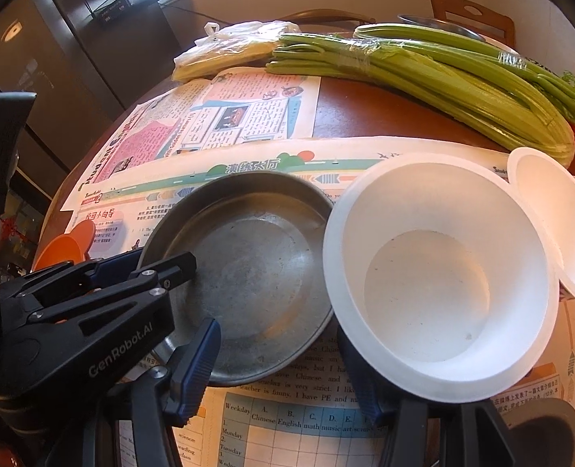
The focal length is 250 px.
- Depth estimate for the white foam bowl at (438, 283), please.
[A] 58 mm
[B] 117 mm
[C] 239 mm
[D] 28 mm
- B
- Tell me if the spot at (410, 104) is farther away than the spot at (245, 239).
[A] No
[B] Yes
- B
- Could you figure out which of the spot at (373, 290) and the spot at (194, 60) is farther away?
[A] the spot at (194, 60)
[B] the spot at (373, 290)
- A
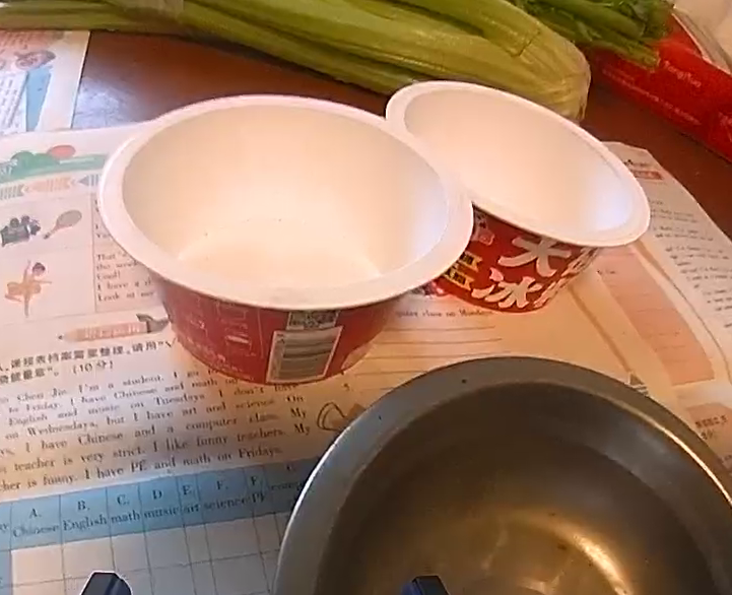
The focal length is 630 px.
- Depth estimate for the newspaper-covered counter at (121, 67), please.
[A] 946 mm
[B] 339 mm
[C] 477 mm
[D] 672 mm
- B
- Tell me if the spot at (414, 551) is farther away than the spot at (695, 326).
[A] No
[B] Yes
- A
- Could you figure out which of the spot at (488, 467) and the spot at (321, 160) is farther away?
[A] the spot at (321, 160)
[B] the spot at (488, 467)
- A
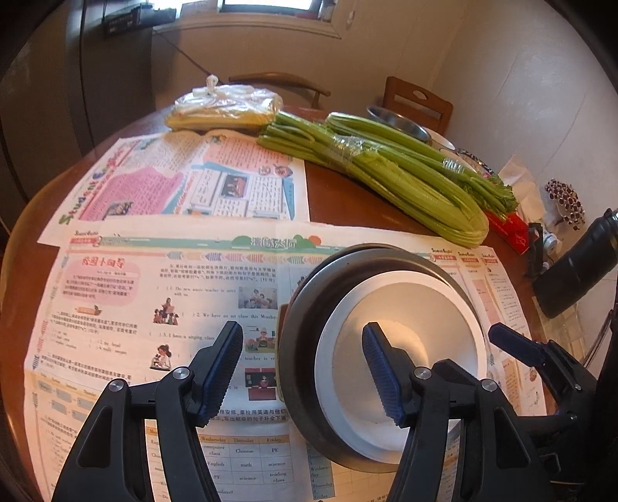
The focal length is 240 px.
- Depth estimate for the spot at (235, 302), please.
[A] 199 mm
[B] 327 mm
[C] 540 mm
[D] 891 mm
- A
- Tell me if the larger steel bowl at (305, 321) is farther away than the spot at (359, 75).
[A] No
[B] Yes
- A
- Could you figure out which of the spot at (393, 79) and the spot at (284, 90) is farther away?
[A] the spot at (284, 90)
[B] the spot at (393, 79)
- A
